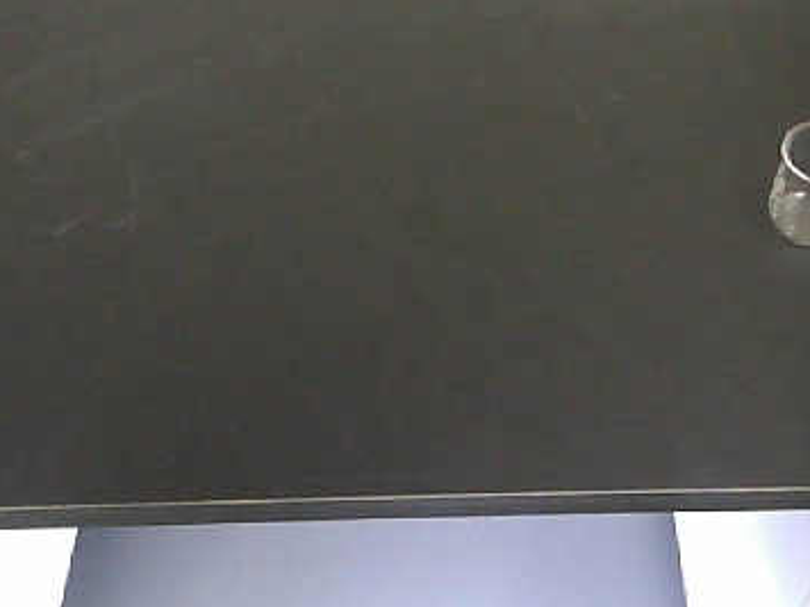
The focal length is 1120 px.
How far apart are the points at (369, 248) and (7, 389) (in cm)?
20.4
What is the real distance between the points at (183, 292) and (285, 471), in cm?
12.6
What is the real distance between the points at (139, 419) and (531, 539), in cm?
84.6
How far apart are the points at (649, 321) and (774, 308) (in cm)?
6.9
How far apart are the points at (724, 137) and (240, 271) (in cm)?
30.3
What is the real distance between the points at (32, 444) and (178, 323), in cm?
9.3
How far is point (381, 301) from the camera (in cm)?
61.7
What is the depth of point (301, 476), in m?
0.553
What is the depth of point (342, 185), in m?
0.675
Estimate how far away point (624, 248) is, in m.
0.642
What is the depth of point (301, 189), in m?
0.667
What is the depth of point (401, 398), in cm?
58.1
